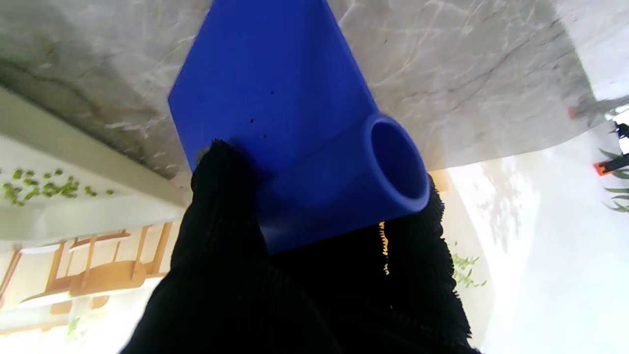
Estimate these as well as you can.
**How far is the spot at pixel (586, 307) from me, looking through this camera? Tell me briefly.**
39.8 cm from the camera.

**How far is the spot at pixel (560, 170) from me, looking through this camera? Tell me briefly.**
47.2 cm from the camera.

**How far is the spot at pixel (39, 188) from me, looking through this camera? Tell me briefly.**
26.9 cm from the camera.

